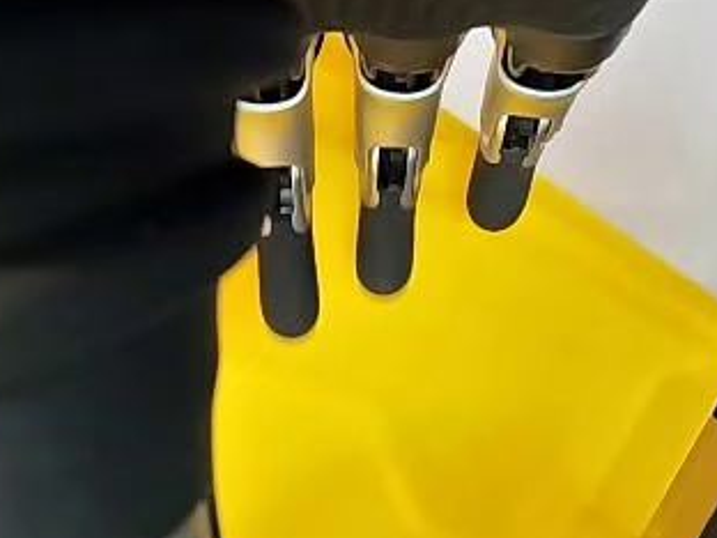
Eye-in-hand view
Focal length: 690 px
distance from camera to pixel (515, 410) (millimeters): 266
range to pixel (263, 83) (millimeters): 65
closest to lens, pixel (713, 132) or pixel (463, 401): pixel (463, 401)
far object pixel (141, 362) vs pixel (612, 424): pixel (612, 424)
